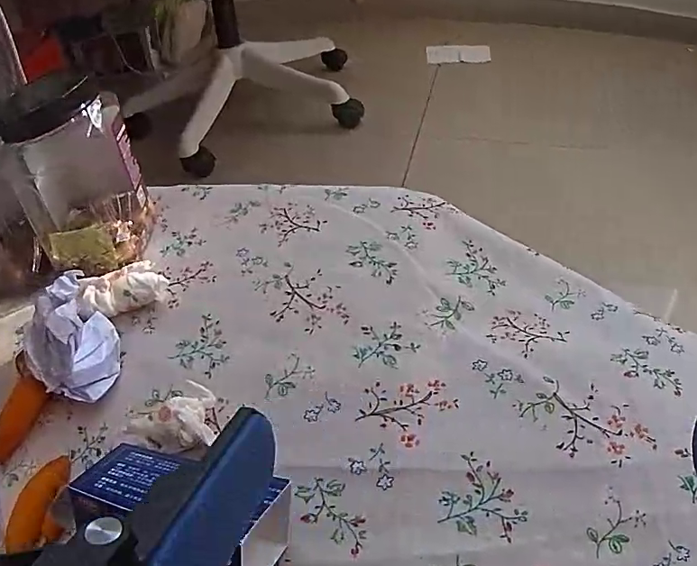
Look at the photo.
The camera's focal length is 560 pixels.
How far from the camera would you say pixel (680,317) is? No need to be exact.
approx. 66 cm
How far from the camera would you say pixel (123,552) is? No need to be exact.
approx. 7 cm
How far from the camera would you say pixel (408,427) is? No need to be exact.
approx. 31 cm
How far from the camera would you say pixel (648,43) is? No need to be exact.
approx. 136 cm
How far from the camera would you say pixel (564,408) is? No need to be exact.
approx. 30 cm
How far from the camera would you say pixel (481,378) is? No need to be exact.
approx. 33 cm
